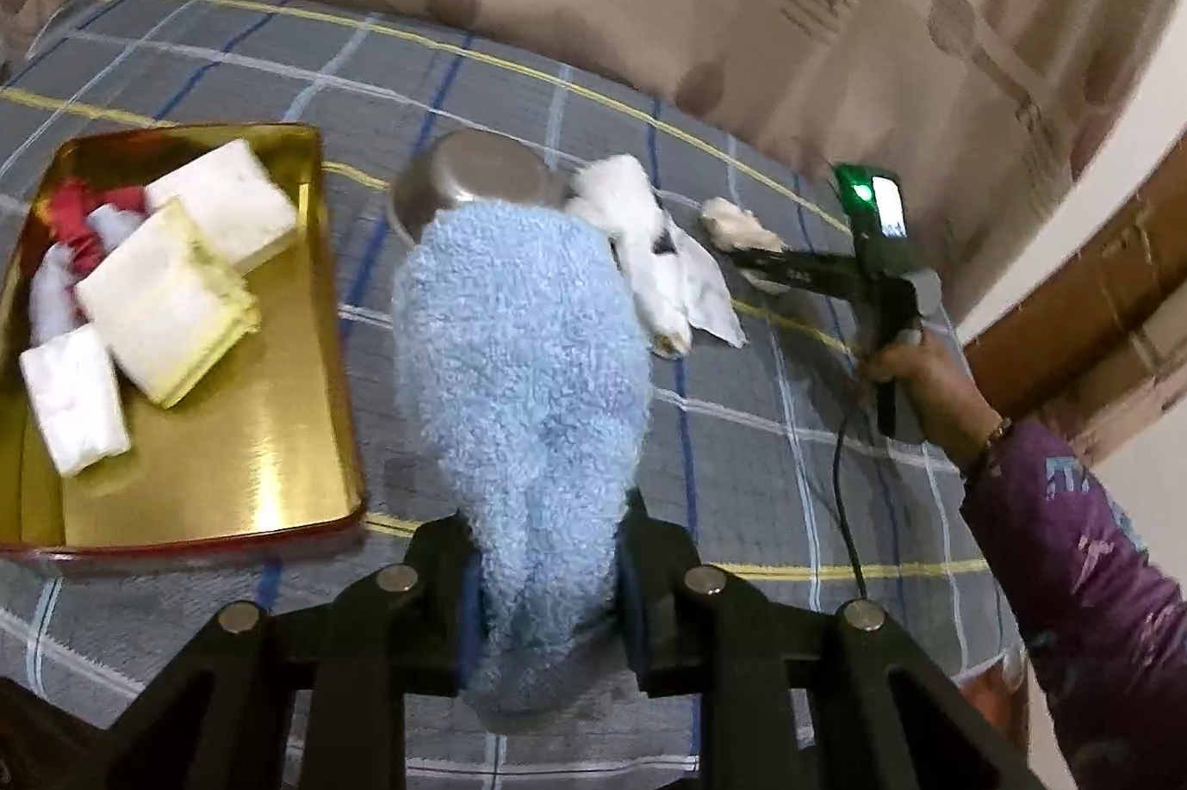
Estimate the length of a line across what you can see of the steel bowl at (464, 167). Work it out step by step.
Actual size: about 10.8 cm
Edge pixels: (388, 199), (541, 159)
Size in the image = sqrt((541 - 388)^2 + (199 - 159)^2) = 158 px
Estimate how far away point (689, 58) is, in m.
0.503
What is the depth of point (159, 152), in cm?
24.3
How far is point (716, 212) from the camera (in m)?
0.441
